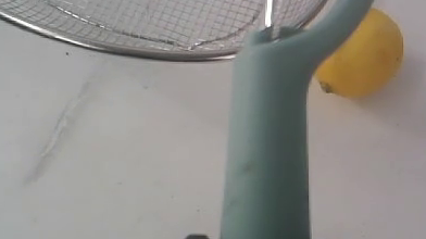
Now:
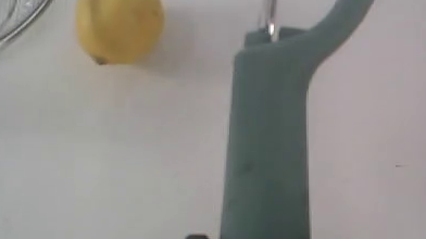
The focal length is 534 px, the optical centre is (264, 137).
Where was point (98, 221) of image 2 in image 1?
out of view
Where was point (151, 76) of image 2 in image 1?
[367, 116]
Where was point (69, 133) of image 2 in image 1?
hidden
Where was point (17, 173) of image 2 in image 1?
[220, 173]
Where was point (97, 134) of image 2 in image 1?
hidden
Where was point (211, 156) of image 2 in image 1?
[407, 219]
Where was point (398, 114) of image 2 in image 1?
out of view
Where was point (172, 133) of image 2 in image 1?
[373, 181]
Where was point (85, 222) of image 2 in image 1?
out of view
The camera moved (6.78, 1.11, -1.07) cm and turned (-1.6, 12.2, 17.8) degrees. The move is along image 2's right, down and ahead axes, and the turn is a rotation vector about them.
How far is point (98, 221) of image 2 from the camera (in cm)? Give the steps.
Same point in image 1: out of view, so can't triangulate
Depth by eye ≈ 35.9 cm
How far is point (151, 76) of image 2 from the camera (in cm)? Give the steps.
Same point in image 1: (367, 116)
Lens distortion: small
Without the rotation = (367, 116) rotated by (1.6, -12.2, -17.8) degrees = (240, 89)
Parallax in x = 240 − 151 = 89 px
Pixels from centre = 240 − 264 = -24 px
Depth = (focal length × move right − pixels from centre × move ahead) / parallax = (534 × 6.78 − (-24) × (-1.07)) / 89 = (3620.52 − 25.68) / 89 = 3594.84 / 89 = 40.4 cm
